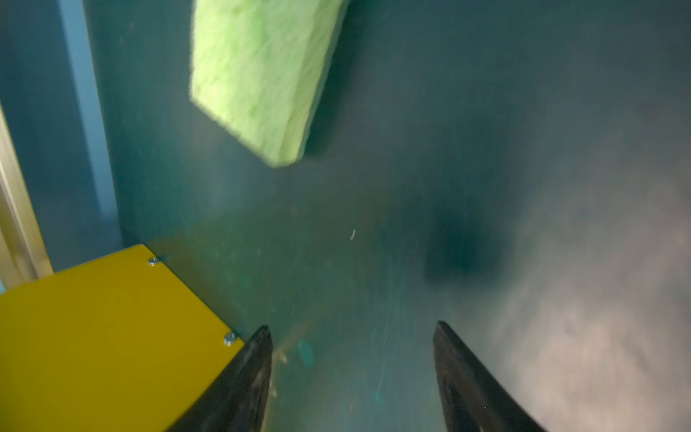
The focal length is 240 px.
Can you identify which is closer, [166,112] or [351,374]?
[351,374]

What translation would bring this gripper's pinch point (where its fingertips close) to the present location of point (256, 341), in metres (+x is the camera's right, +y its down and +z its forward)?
(-0.033, -0.002, -0.006)

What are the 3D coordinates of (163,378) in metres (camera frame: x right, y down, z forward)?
(-0.130, 0.119, 0.171)

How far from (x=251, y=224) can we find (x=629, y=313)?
18.1 centimetres

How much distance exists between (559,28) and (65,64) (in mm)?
384

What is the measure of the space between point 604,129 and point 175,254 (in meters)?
0.302

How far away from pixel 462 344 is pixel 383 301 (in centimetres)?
5.4

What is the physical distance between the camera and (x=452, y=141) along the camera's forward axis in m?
0.093

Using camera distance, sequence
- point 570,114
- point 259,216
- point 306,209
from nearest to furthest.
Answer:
point 570,114 → point 306,209 → point 259,216

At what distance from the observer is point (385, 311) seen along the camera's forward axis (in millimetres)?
126

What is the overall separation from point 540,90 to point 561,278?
0.061 metres

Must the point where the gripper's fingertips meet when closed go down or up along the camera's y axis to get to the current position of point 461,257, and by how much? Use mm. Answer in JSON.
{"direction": "up", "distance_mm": 28}

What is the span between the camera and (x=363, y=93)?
0.347 ft

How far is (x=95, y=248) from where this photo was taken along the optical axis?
0.290 meters

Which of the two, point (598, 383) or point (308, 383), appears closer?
point (598, 383)

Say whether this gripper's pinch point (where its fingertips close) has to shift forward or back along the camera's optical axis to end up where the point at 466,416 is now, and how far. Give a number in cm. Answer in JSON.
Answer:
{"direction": "back", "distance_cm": 3.3}

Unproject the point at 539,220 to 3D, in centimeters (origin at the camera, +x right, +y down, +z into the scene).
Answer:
(6.7, 0.7, 8.5)

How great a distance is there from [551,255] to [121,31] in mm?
313

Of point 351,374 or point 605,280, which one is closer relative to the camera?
point 605,280

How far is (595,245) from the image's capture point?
0.258 ft

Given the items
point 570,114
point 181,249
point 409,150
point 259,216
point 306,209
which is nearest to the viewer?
point 570,114

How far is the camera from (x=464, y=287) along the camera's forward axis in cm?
10.3

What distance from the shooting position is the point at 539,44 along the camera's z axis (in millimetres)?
74

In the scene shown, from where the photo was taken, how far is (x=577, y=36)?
0.070 m

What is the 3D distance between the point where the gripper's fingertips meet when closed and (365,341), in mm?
52

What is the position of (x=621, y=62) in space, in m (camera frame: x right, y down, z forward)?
(0.076, -0.035, 0.067)

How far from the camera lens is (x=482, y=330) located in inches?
4.08
